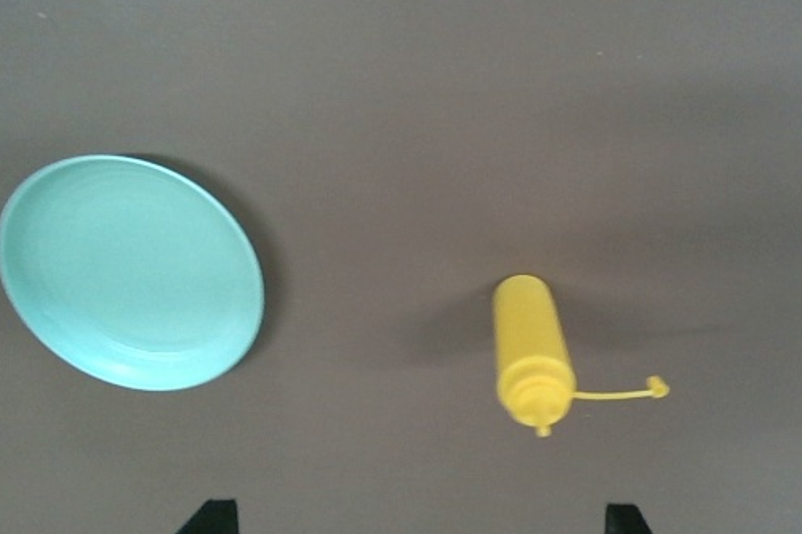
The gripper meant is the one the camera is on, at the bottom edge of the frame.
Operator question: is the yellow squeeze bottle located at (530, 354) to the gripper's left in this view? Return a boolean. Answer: False
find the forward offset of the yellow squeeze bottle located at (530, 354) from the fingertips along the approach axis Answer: The yellow squeeze bottle located at (530, 354) is 22.9 centimetres ahead.
